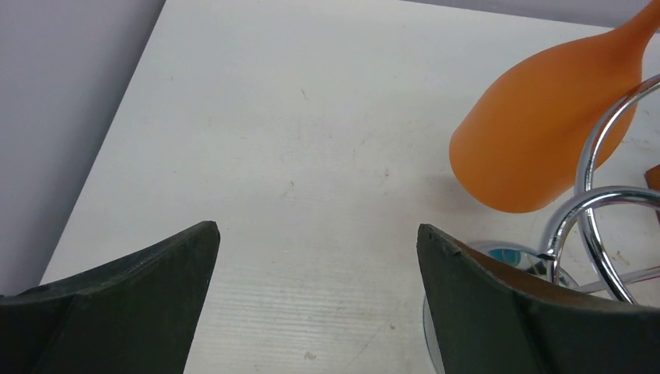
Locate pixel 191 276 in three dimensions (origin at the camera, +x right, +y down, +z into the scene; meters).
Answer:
(-0.049, 0.030, 0.120)

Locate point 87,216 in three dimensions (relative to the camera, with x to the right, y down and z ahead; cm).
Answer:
(-21.8, 2.3, 30.1)

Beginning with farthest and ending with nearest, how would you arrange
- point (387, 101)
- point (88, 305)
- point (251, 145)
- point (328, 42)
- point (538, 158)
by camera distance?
point (328, 42), point (387, 101), point (251, 145), point (538, 158), point (88, 305)

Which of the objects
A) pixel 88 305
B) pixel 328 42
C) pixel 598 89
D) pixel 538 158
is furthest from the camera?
pixel 328 42

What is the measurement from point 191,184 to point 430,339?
0.838ft

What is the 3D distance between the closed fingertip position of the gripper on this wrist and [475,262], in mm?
72

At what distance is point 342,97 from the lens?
0.385 metres

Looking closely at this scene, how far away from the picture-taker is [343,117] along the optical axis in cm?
37.2

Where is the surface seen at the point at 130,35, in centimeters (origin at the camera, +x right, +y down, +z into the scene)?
(-22.9, -18.0, 38.6)

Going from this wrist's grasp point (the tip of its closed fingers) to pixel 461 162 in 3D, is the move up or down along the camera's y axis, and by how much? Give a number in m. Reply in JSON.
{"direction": "up", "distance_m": 0.037}

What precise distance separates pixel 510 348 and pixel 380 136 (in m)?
0.307

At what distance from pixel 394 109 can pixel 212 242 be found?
294 mm

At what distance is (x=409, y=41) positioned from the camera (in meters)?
0.434

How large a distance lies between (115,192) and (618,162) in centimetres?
53.0

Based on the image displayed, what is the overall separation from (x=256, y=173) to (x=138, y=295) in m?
0.252

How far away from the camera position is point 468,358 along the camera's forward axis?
0.094 metres

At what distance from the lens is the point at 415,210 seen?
32.9 centimetres

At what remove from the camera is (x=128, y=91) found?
0.365 meters

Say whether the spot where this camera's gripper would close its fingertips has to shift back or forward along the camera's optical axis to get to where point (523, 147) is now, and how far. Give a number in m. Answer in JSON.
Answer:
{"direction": "forward", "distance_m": 0.040}

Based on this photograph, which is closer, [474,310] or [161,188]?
[474,310]

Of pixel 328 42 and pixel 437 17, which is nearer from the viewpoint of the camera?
pixel 328 42

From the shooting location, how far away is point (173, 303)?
10.7 centimetres

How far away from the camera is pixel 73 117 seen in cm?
31.3

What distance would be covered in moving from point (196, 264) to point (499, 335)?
0.328 feet

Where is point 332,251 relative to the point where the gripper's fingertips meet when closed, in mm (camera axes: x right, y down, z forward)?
(9, 37, 156)

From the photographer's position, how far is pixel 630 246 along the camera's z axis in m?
0.328

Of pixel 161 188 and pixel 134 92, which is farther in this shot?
pixel 134 92
